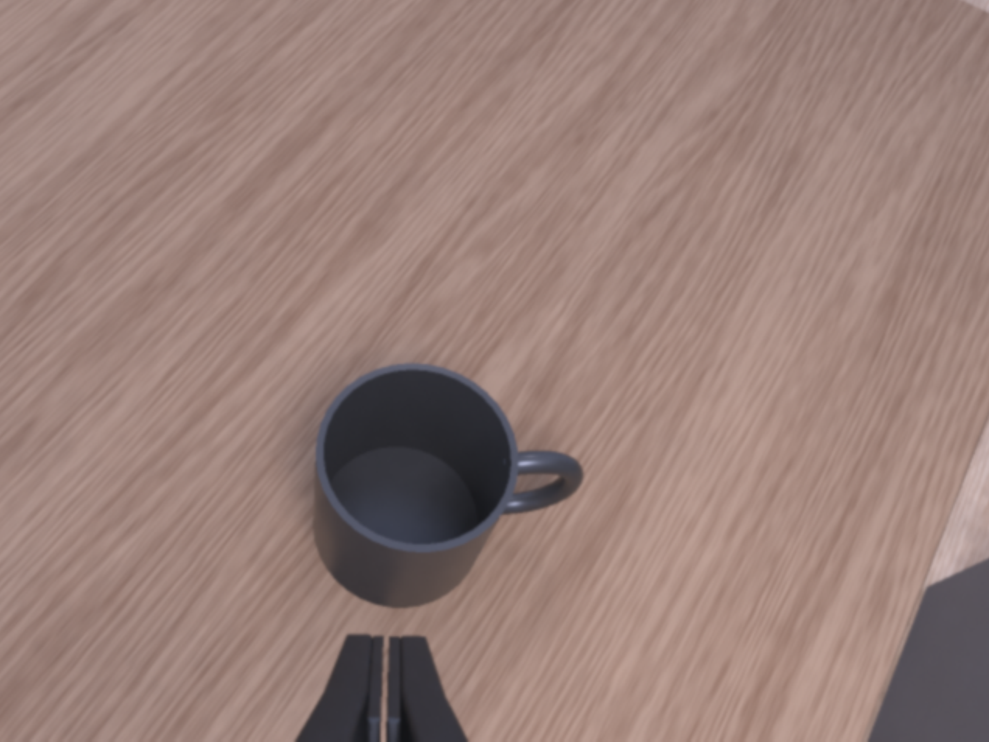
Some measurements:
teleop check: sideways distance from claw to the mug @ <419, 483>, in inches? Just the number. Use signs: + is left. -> -0.5
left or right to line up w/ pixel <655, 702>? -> right
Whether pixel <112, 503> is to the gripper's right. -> No
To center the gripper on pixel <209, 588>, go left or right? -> left
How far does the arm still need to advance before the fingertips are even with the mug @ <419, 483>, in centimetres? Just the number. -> 31.4
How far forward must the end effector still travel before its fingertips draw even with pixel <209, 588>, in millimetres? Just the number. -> 279
